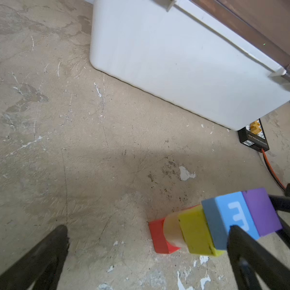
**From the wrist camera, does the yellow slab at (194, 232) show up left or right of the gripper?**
Right

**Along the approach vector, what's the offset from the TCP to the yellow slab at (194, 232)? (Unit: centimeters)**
2.0 centimeters

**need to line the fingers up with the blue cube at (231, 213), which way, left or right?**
Right

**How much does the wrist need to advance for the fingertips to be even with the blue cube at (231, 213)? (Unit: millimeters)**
15 millimeters

